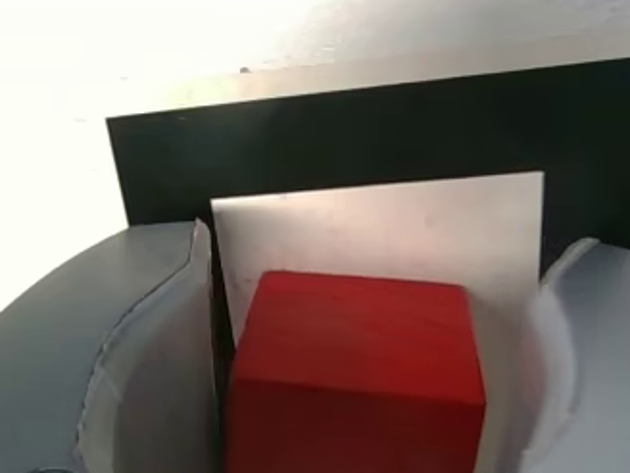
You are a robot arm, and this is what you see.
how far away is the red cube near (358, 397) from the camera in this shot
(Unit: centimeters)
11.6 centimeters
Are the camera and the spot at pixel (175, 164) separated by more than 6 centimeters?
yes
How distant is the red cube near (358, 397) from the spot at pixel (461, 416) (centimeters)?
1.6 centimeters
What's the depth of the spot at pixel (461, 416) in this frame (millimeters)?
117 millimeters
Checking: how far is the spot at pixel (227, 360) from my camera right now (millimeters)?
161 millimeters
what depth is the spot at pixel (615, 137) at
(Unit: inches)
5.5 inches
